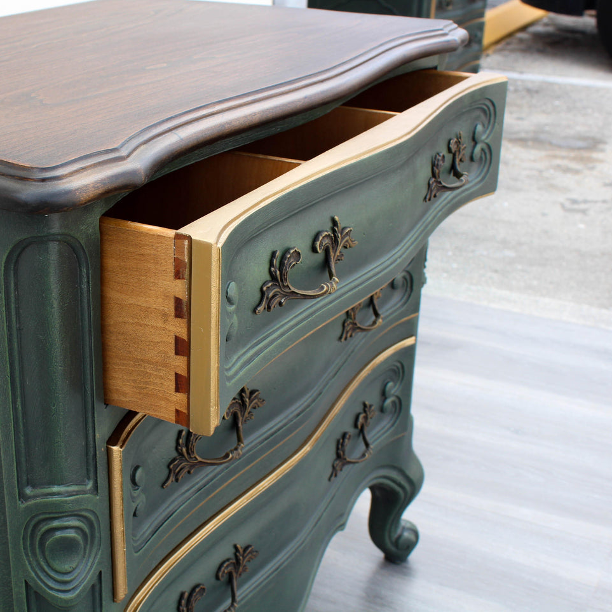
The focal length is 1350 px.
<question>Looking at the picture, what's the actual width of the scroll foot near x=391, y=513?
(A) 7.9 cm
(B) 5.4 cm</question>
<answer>A</answer>
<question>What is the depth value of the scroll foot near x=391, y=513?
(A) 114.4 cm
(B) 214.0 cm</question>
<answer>B</answer>
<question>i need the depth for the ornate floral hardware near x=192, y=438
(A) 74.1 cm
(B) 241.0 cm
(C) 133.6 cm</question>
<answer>C</answer>
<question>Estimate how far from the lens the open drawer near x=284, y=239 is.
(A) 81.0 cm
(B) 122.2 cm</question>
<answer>B</answer>
